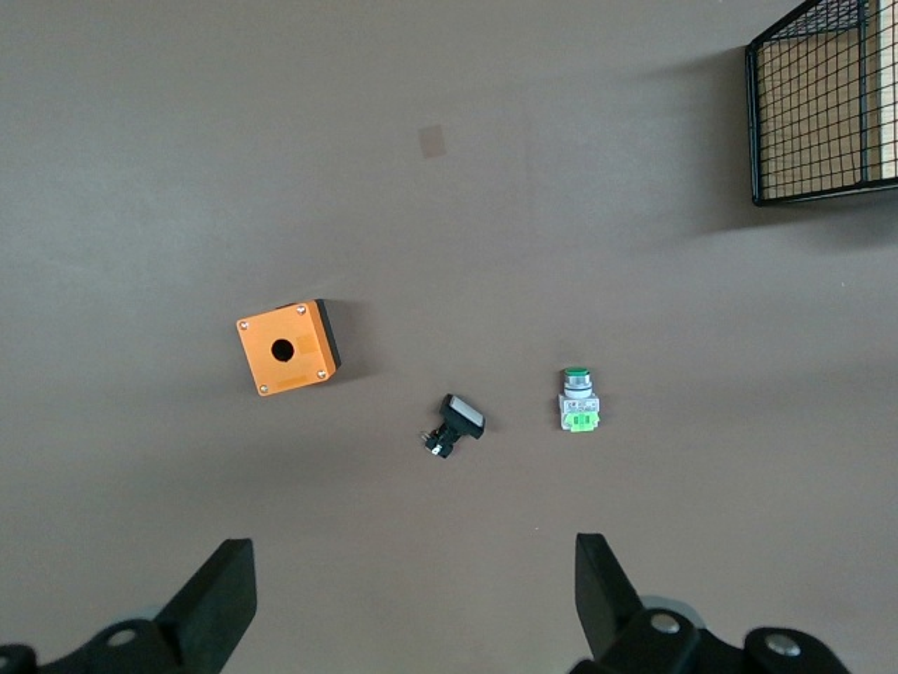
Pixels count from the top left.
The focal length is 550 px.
<question>Report the horizontal and vertical correction that brings the gripper in line with the orange box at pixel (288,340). I need it in centimeters. Answer in JSON. Use signs: + is right and down.</question>
<answer>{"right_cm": -14.6, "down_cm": -3.4}</answer>
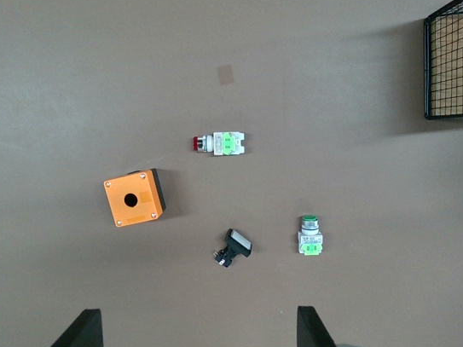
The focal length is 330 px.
<question>Report the horizontal and vertical correction that brings the gripper in line with the orange box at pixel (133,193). I need it in centimeters. Answer in JSON. Count right and down as positive.</question>
<answer>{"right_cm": -12.9, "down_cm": -2.3}</answer>
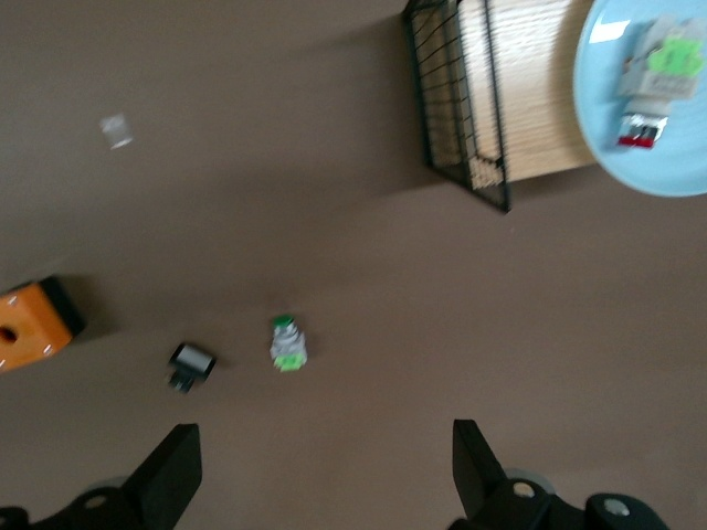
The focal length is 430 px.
<question>Report the horizontal and vertical correction that brings the gripper in line with the plate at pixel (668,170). I need it in centimeters. Answer in JSON. Count right and down as positive.</question>
<answer>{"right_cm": 24.9, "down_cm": -12.4}</answer>
